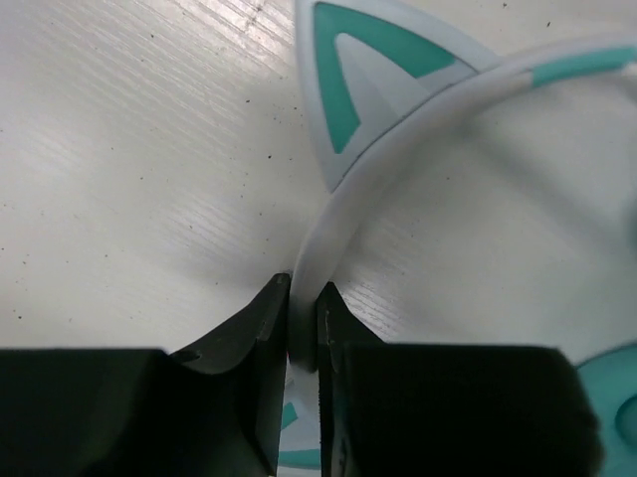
**Quick check: how far is the point at (124, 75) from the point at (635, 382)? Measure in centimeters.**
22.9 cm

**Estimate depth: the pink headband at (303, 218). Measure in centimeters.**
No pink headband in view, so I can't say.

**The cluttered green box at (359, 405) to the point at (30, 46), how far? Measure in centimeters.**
I don't see a cluttered green box.

**depth from camera for the headband at (398, 139)
Measure in centimeters.**
11.5 cm

**How much distance lies between the point at (99, 229) and the point at (580, 305), point to point? Measure in centimeters.**
19.1 cm

